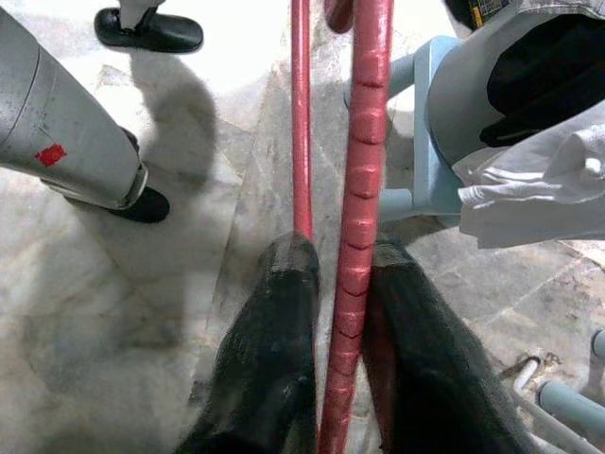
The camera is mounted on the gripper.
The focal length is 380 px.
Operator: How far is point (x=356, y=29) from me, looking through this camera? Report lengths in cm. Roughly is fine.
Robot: 7 cm or so.
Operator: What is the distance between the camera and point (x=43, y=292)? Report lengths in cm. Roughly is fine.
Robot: Approximately 65 cm.
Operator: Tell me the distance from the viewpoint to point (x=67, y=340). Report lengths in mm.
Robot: The depth is 662 mm.
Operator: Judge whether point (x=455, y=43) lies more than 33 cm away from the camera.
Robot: yes
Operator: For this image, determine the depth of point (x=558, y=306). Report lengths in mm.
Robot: The camera is 977 mm from point (x=558, y=306).
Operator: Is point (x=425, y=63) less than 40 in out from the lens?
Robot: yes
